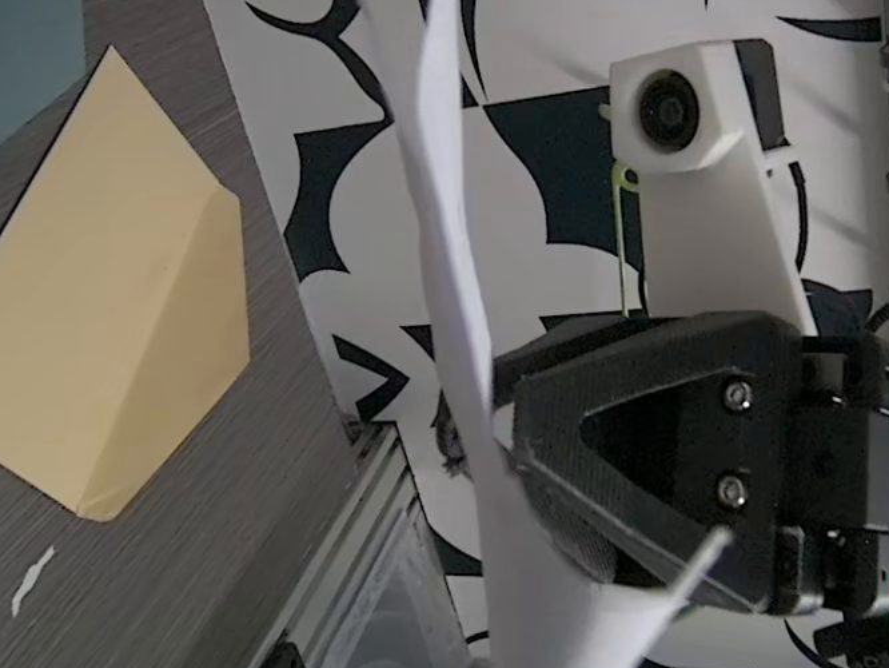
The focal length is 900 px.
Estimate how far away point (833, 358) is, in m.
0.224
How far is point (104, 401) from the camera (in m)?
0.490
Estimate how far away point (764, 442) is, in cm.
21.3
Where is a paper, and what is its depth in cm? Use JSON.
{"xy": [95, 344], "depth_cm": 48.6}
